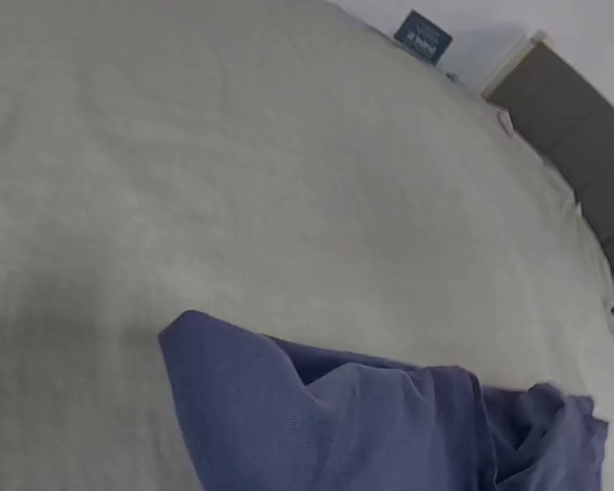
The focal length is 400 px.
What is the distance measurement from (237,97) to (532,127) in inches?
40.08

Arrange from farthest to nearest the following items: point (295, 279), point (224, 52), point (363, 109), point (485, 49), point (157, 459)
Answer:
1. point (485, 49)
2. point (363, 109)
3. point (224, 52)
4. point (295, 279)
5. point (157, 459)

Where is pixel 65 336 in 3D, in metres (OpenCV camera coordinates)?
(-0.106, 0.036, 0.151)

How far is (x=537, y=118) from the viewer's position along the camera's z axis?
1035mm

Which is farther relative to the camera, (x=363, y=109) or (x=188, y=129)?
(x=363, y=109)

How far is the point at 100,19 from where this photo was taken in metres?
0.339

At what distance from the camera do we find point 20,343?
0.138 metres

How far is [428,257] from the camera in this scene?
36.0 centimetres

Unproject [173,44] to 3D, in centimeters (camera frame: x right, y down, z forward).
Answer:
(-12.6, -20.9, 36.6)

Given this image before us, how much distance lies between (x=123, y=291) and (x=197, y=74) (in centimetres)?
24.4

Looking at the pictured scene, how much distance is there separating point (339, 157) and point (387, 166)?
7.2 cm

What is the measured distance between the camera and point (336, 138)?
0.402 meters

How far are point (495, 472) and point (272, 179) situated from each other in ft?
0.837

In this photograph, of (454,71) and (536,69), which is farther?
(454,71)

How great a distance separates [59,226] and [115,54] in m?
0.205

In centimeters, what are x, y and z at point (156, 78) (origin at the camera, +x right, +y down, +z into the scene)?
(-12.0, -14.6, 31.0)

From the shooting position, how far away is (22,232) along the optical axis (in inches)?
6.64

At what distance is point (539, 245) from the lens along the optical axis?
0.591 m

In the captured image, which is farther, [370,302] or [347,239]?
[347,239]

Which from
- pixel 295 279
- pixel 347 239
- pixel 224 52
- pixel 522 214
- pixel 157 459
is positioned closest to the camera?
pixel 157 459

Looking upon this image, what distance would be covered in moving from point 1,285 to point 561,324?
0.606 metres

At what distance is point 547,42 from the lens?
3.506 feet

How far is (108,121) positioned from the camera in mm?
248
